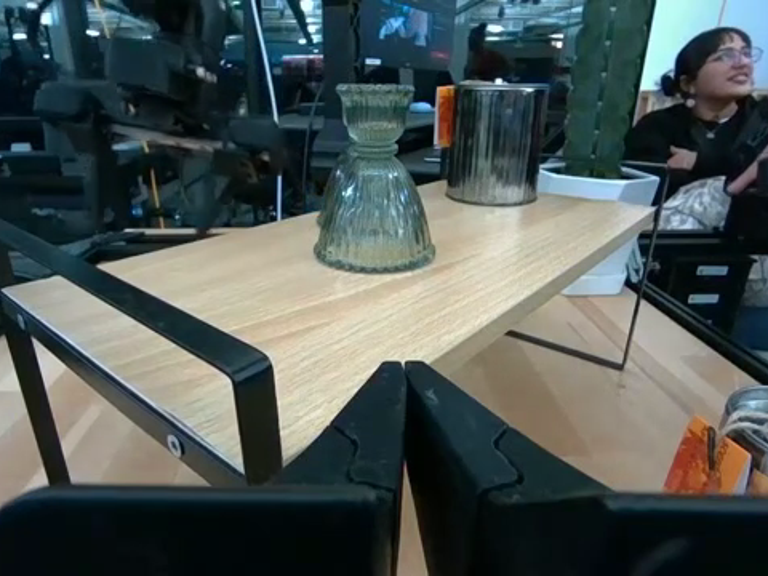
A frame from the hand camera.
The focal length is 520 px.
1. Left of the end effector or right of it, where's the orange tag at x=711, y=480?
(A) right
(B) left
(A) right
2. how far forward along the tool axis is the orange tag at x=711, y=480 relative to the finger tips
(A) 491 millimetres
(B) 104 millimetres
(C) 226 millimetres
(B) 104 millimetres
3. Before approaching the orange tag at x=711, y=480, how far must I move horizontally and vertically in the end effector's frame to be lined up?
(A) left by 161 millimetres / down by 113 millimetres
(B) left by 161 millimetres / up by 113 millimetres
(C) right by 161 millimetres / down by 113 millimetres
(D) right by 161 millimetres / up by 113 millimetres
(C) right by 161 millimetres / down by 113 millimetres
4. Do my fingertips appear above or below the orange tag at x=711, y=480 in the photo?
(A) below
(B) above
(B) above
